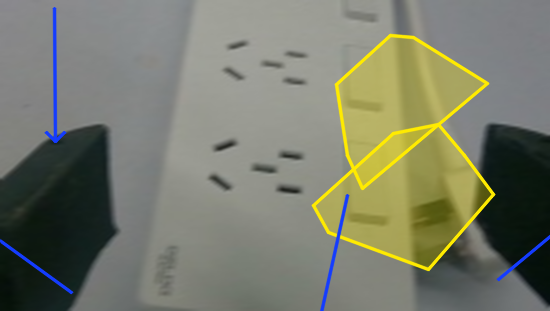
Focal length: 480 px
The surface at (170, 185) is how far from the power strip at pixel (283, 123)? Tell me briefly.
47 millimeters or so.
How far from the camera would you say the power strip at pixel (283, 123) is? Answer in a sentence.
It's roughly 176 millimeters from the lens.
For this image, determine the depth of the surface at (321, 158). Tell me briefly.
Somewhere near 172 millimeters.
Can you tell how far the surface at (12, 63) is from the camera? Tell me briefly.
Estimated at 193 millimeters.
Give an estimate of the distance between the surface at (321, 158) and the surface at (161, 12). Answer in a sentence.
My estimate is 107 millimeters.
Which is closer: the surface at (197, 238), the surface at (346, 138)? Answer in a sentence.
The surface at (197, 238) sits closer.
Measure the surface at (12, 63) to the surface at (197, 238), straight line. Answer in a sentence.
I'd say 114 millimeters.
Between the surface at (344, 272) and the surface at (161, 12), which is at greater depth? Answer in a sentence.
It would be the surface at (161, 12).
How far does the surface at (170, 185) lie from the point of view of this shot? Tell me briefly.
About 158 millimeters.
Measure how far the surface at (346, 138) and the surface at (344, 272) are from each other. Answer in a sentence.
The distance is about 48 millimeters.
